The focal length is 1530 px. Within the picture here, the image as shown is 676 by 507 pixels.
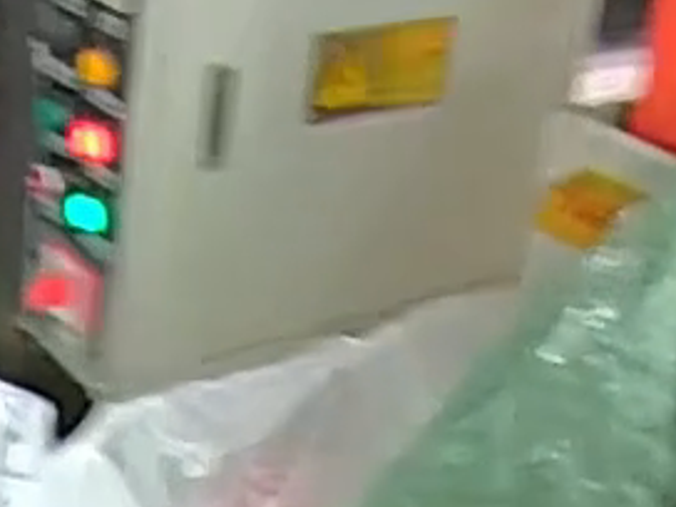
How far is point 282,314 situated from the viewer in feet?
4.269

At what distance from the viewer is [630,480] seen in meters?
0.748

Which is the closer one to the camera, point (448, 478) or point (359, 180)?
point (448, 478)

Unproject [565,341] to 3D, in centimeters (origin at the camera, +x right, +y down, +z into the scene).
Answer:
(11.4, 4.4, 77.7)

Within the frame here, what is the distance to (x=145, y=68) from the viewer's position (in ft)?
3.633

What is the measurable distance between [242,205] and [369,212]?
13.9 centimetres

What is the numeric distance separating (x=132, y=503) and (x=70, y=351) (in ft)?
0.481

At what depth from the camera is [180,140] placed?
1.153 m

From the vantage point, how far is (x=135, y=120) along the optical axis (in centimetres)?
112.5

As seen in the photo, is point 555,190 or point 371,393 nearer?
point 555,190

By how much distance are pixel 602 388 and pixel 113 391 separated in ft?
1.947

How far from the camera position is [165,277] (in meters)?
1.200

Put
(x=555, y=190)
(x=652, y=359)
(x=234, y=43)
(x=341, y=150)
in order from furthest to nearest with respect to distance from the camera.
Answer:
(x=341, y=150), (x=234, y=43), (x=555, y=190), (x=652, y=359)

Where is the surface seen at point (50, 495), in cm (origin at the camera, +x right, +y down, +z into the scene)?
(-24.2, 20.4, 129.1)

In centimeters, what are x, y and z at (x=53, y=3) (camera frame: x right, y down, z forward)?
(-21.6, -19.0, 114.9)

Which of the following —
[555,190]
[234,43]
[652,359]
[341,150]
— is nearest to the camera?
[652,359]

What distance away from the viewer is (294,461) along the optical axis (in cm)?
127.4

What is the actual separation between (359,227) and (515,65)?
0.196 m

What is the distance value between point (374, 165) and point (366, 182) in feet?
0.055

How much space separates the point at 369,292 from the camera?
4.397 ft

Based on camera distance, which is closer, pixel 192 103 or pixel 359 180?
pixel 192 103

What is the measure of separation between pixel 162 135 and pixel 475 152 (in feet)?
1.063

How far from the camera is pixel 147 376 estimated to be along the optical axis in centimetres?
124.4
